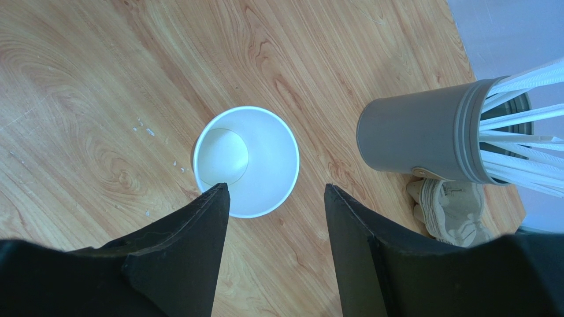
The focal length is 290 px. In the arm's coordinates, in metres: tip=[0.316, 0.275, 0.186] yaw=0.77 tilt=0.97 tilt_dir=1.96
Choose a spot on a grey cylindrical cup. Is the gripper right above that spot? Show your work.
Grey cylindrical cup: pixel (417, 128)
Where the gripper would land: (204, 173)
Error right in the image ≈ 0.209 m
Error up in the image ≈ 0.047 m
Image right, in the arm's axes = (cos(yaw), sin(yaw)) = (cos(0.77), sin(0.77)) = (0.718, 0.696)
Image up, in the arm's axes = (-sin(yaw), cos(yaw)) = (-0.696, 0.718)
Move = error right × image right + error up × image up = 0.209 × (0.718, 0.696) + 0.047 × (-0.696, 0.718) = (0.117, 0.179) m
New position = tip + move = (0.316, 0.275) + (0.117, 0.179) = (0.433, 0.454) m
Length of the move = √(0.117² + 0.179²) = 0.214 m
Lined up (within 0.02 m)? 0.214 ≥ 0.02, so no
